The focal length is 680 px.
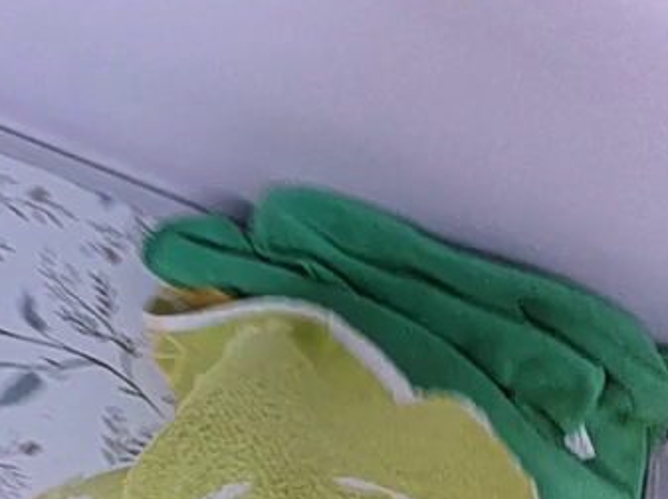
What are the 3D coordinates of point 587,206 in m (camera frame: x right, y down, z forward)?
(0.134, -0.021, 0.339)

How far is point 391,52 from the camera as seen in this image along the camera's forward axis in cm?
29.4

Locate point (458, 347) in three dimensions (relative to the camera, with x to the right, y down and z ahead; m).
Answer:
(0.069, 0.054, 0.365)

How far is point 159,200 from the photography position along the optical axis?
1.288 feet

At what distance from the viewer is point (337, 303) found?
1.166ft

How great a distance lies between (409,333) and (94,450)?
0.17 m

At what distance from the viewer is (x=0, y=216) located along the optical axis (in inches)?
13.92

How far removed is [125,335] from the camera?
345 millimetres

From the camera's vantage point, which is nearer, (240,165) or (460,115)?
(460,115)

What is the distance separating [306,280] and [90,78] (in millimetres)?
164

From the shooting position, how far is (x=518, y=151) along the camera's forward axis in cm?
32.2

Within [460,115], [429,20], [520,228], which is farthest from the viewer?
[520,228]

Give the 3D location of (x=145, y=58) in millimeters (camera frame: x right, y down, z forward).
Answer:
(-96, -99, 330)

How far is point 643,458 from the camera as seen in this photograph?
401 millimetres

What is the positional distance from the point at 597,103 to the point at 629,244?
99 millimetres

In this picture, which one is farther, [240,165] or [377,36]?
[240,165]

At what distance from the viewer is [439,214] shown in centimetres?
37.2

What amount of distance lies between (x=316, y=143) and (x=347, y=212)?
0.143 ft

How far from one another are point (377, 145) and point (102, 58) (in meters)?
0.15

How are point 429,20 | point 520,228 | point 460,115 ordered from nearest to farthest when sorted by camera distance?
point 429,20 < point 460,115 < point 520,228

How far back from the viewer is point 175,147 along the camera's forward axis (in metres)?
0.38

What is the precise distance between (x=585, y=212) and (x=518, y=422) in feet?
0.39
